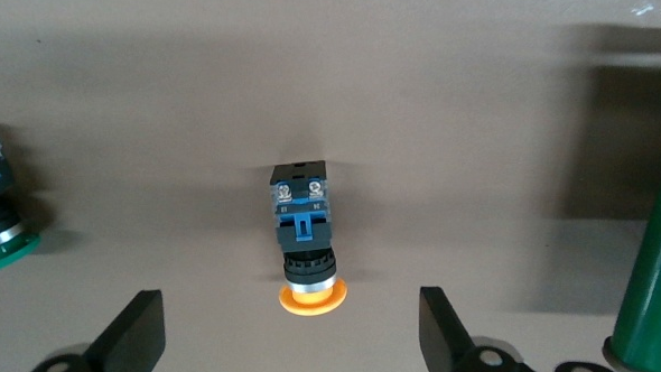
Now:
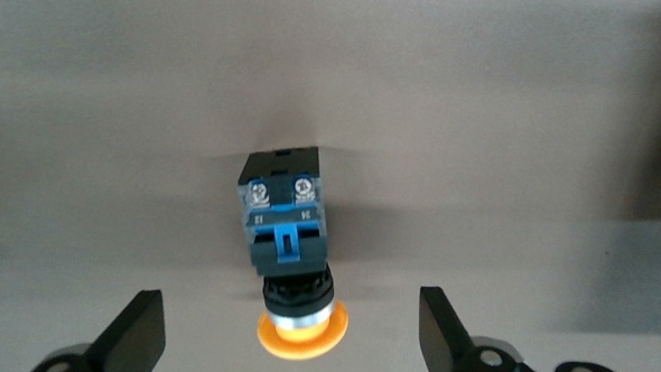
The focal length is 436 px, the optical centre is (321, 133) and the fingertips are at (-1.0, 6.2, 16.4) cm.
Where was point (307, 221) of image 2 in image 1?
[318, 211]
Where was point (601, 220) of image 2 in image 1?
[541, 218]
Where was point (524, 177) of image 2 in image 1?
[480, 184]
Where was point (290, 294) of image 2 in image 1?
[304, 266]
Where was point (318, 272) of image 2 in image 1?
[325, 250]
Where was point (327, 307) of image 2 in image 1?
[331, 277]
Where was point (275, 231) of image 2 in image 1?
[294, 218]
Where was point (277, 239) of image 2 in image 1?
[296, 224]
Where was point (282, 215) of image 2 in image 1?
[300, 206]
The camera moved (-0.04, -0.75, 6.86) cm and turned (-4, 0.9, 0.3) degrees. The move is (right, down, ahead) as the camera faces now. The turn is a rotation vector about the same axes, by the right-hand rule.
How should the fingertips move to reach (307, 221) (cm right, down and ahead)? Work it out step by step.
Same point in image 1: (318, 211)
Lens distortion: small
Without the rotation = (318, 211) rotated by (4, -0.9, -0.3) degrees = (312, 180)
Parallax in y = 180 - 221 = -41 px
Pixels from centre = 180 - 133 = 47 px
Depth = (focal length · move down - pixels from centre · move ahead) / parallax = (436 · (-0.75) - 47 · 6.86) / (-41) = (-327 - 322.42) / (-41) = -649.42 / (-41) = 15.8 cm
Right of the camera = (x - centre x) · depth / focal length = (307 - 321) · 15.8 / 436 = -0.5 cm
Down from the camera = (y - centre y) · depth / focal length = (221 - 133) · 15.8 / 436 = 3.2 cm
From the fingertips = (right, down, depth) - fingertips = (-0.5, 3.2, 15.8) - (-1.0, 6.2, 16.4) = (0.5, -3.0, -0.6) cm
Would the fingertips close on that exact spot? no
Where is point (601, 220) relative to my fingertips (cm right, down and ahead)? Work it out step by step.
Same point in image 1: (541, 218)
Lens distortion: small
Without the rotation = (541, 218) rotated by (4, -0.9, -0.3) degrees = (530, 185)
Parallax in x = 530 - 601 = -71 px
Pixels from centre = 530 - 321 = 209 px
Depth = (focal length · move right - pixels from centre · move ahead) / parallax = (436 · (-0.04) - 209 · 6.86) / (-71) = (-17.44 - 1433.74) / (-71) = -1451.18 / (-71) = 20.4 cm
Right of the camera = (x - centre x) · depth / focal length = (601 - 321) · 20.4 / 436 = 13.1 cm
Down from the camera = (y - centre y) · depth / focal length = (220 - 133) · 20.4 / 436 = 4.1 cm
From the fingertips = (right, down, depth) - fingertips = (13.1, 4.1, 20.4) - (-1.0, 6.2, 16.4) = (14.1, -2.1, 4.0) cm
Would the fingertips close on that exact spot? no
